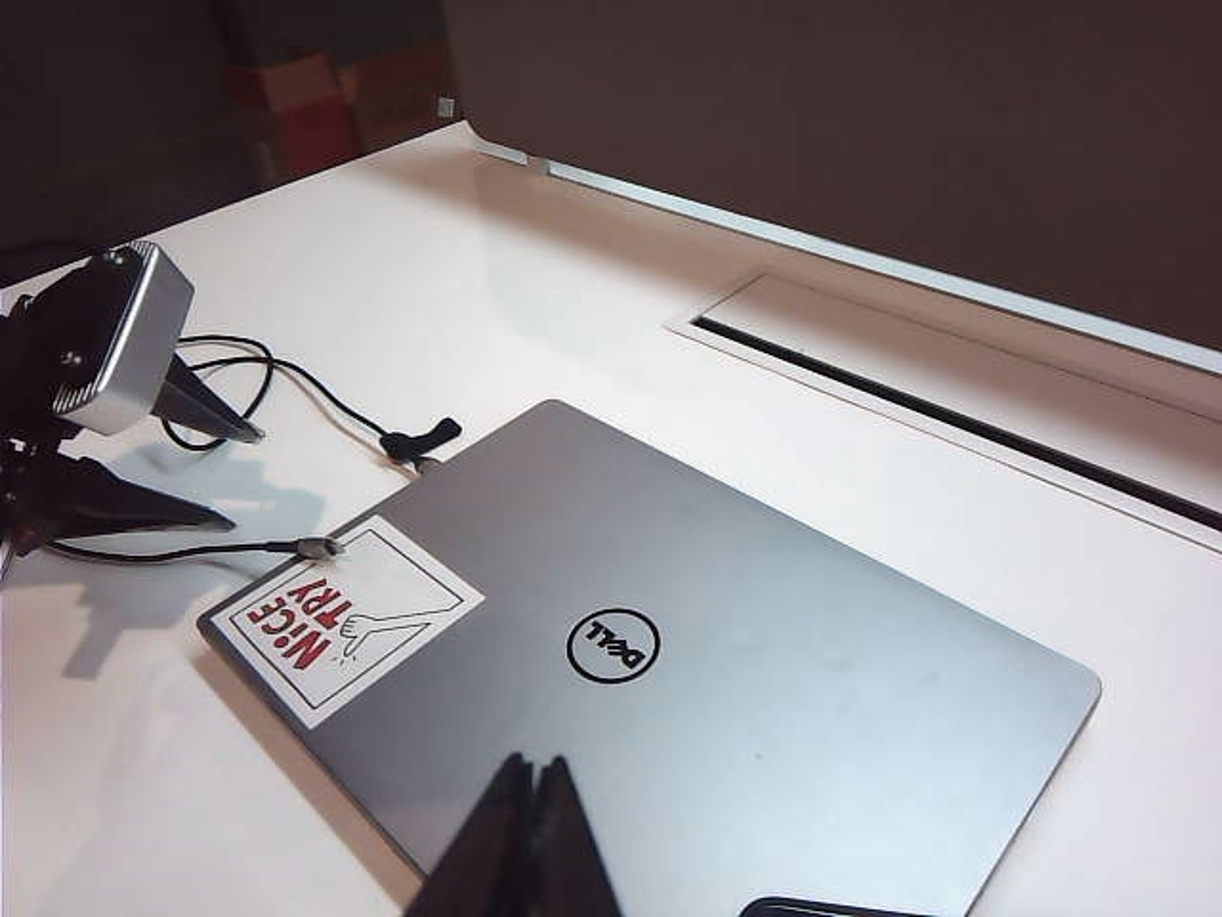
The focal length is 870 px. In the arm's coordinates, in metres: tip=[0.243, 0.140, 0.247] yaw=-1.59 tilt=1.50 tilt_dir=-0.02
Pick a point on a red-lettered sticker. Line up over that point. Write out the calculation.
Red-lettered sticker: at (346, 612)
Spot straight below the gripper: below the picture
Error right in the picture ≈ -0.125 m
Error up in the picture ≈ 0.223 m
Picture right, in the arm's axes = (cos(yaw), sin(yaw)) = (cos(-1.59), sin(-1.59)) = (-0.019, -1.000)
Picture up, in the arm's axes = (-sin(yaw), cos(yaw)) = (1.000, -0.019)
Move = error right × picture right + error up × picture up = -0.125 × (-0.019, -1.000) + 0.223 × (1.000, -0.019) = (0.225, 0.121) m
New position = tip + move = (0.243, 0.140) + (0.225, 0.121) = (0.468, 0.261) m
Distance to move = √(0.225² + 0.121²) = 0.255 m
Already lined up (within 0.02 m)? 0.255 ≥ 0.02, so no
